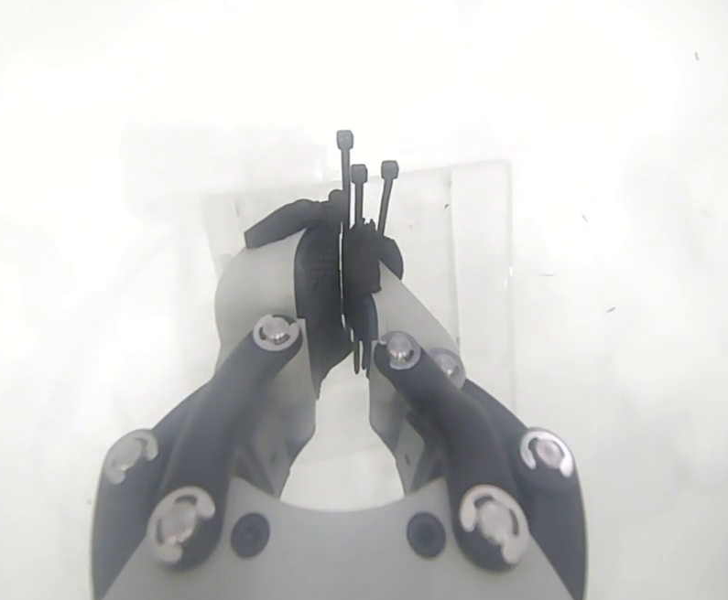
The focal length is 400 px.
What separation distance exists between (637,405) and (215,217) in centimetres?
22.1

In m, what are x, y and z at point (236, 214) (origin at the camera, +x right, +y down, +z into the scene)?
(-0.050, -0.035, 0.154)

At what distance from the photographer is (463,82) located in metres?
0.151

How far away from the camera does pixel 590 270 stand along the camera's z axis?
189 millimetres

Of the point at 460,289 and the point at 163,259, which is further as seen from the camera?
the point at 460,289

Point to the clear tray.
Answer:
(484,278)

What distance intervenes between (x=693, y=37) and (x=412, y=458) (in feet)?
0.662

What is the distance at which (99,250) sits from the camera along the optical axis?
15.0 cm

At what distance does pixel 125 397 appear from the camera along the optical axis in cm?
17.1

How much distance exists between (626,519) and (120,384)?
0.862 ft

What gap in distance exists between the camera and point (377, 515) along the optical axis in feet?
0.220

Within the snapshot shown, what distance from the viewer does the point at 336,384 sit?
0.185 metres

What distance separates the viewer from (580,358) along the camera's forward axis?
0.204 meters

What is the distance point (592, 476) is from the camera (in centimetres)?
22.9

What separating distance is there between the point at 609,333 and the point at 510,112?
115 millimetres

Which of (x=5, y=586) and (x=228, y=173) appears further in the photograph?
(x=5, y=586)

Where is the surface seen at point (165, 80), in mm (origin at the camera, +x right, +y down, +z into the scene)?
(-72, -80, 134)

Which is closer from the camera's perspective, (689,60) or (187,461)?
(187,461)
